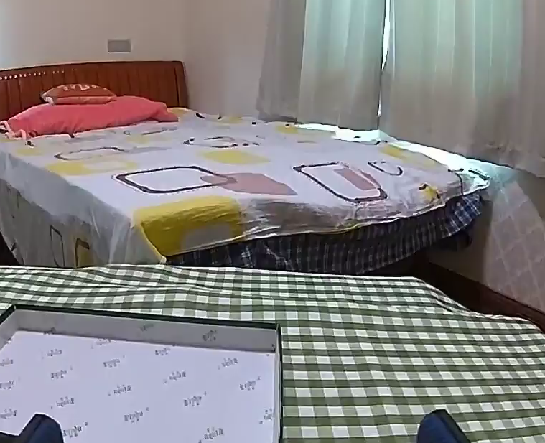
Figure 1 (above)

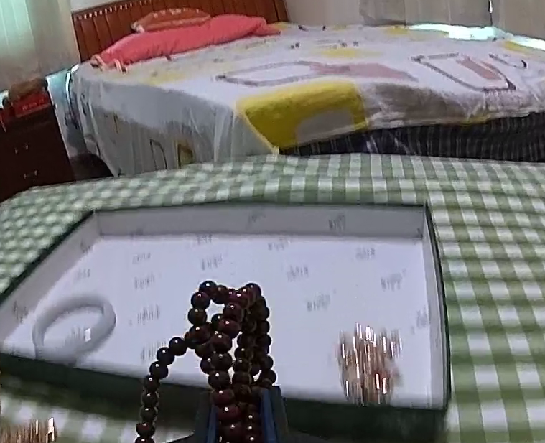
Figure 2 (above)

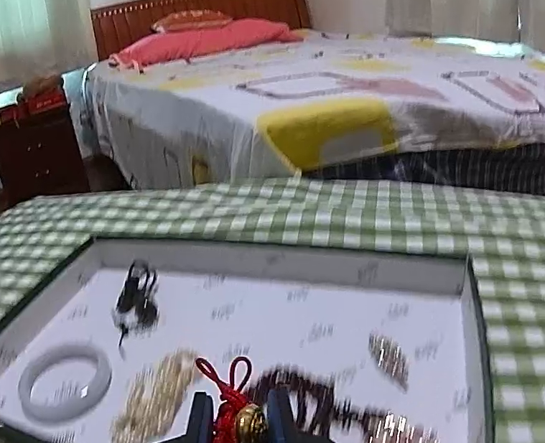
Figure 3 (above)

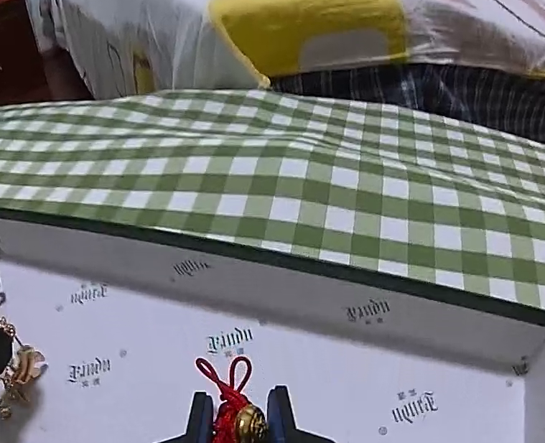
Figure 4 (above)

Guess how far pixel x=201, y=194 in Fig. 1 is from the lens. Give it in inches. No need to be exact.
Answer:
34 in
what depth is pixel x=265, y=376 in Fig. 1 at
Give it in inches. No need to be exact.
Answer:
17 in
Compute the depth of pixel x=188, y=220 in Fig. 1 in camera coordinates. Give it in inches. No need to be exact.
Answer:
30 in
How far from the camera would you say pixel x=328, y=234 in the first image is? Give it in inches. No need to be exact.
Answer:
41 in
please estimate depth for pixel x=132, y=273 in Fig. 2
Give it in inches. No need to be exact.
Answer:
15 in
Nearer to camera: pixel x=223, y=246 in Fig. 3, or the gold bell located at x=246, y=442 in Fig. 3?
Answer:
the gold bell located at x=246, y=442 in Fig. 3
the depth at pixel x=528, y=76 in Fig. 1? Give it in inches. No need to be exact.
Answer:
55 in
